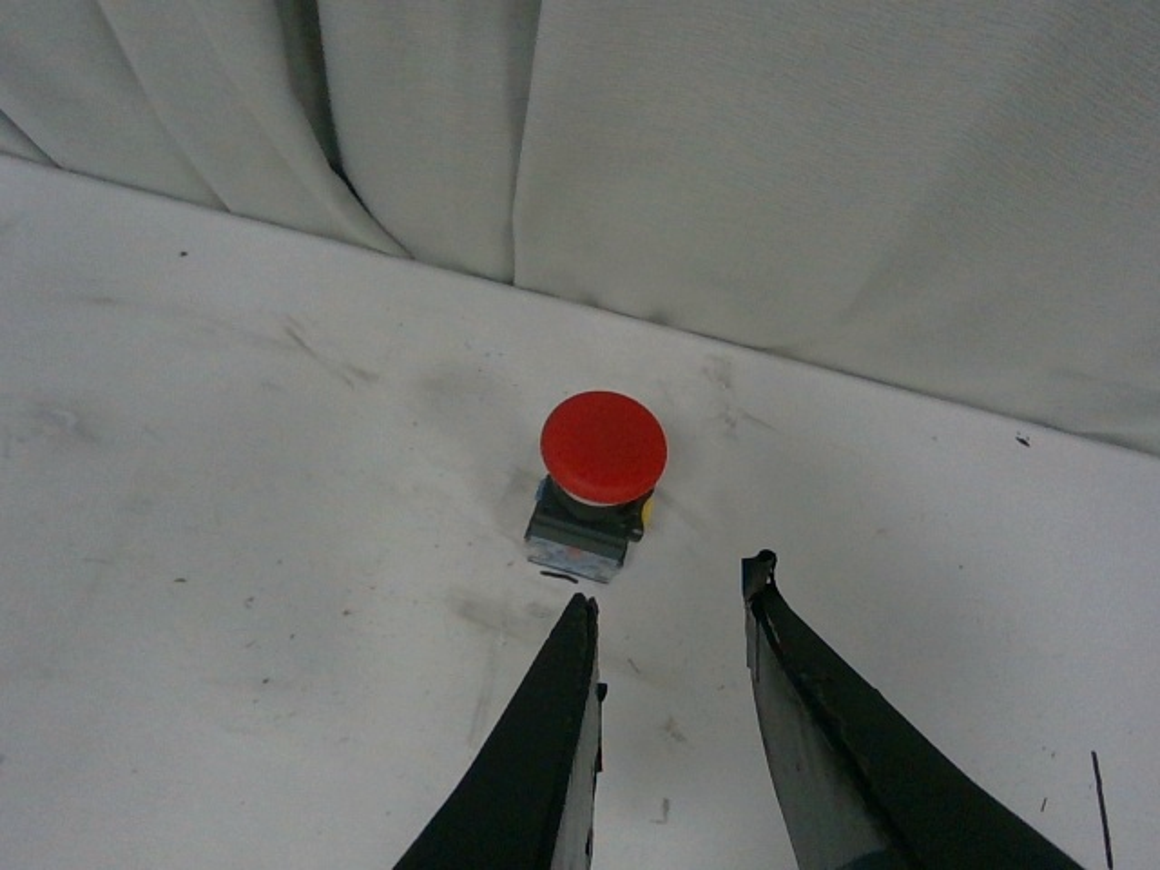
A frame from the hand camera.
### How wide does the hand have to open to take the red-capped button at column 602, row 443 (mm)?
37

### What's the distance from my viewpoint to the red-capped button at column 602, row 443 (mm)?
214

